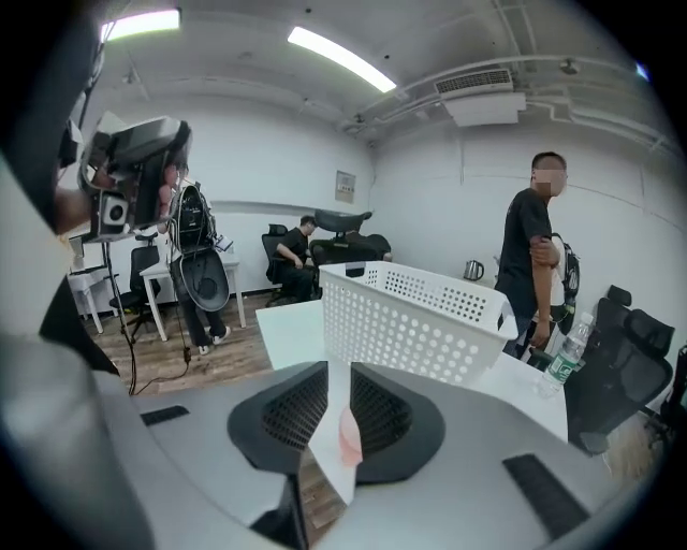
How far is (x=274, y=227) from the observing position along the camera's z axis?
2.17 metres

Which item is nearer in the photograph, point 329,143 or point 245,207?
point 245,207

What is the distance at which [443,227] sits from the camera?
88.84 inches

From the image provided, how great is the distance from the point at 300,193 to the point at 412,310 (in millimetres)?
2755

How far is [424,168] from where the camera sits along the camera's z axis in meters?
2.29

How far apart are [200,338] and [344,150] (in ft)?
11.82

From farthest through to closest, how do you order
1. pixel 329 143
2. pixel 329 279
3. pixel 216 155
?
pixel 329 143
pixel 216 155
pixel 329 279

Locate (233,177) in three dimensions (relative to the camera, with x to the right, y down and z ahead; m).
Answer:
(-1.491, -1.424, 1.765)

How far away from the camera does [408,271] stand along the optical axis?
44.0cm

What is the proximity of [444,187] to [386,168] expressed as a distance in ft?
4.42

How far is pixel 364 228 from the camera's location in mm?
3633

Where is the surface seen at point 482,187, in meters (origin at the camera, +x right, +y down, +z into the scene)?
(2.002, -1.335, 1.684)

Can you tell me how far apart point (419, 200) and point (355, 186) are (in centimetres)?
128.9

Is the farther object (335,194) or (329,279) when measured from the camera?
(335,194)

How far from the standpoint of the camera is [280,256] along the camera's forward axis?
1.98 metres

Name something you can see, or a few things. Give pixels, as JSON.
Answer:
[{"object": "dark T-shirt", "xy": [517, 245]}]

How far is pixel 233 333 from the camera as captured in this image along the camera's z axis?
1.56 metres

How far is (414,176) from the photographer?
2.47 m
